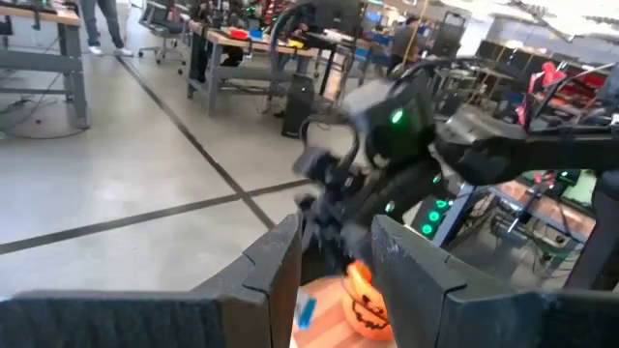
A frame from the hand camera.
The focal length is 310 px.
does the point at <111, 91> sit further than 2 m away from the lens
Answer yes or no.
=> Yes
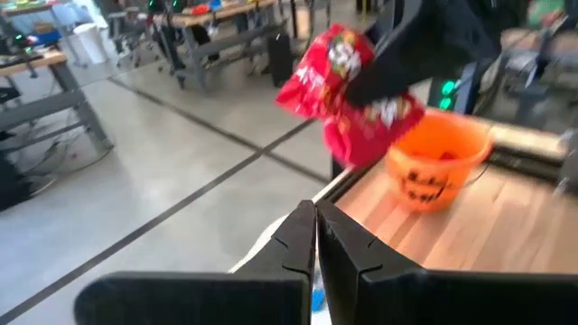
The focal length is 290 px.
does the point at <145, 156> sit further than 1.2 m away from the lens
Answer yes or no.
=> Yes
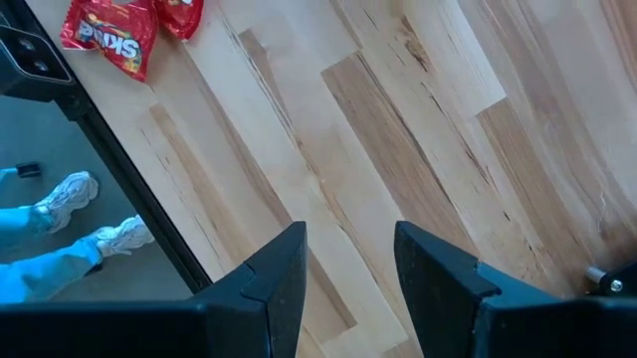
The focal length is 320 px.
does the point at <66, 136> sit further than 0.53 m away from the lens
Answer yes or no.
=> Yes
